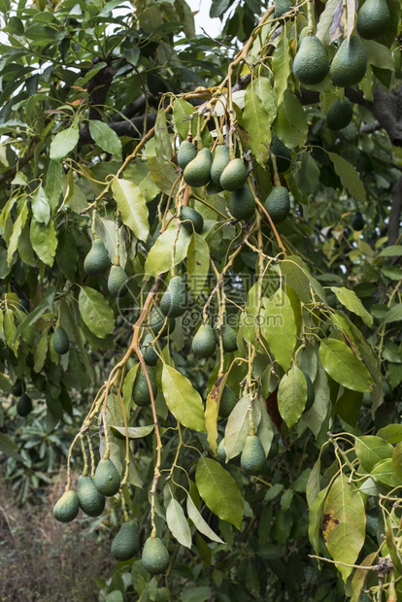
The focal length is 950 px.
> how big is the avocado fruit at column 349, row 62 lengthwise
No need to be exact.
0.1 metres.
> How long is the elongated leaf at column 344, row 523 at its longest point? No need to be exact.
0.2 metres.
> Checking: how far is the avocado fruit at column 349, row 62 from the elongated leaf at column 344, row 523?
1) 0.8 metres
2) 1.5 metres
1) 0.8 metres
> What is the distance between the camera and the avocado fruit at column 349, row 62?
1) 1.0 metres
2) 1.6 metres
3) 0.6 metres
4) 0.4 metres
2) 1.6 metres
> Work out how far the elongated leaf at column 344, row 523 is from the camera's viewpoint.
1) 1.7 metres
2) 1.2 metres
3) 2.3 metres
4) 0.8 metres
1) 1.7 metres
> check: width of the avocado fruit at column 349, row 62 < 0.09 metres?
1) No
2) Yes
2) Yes
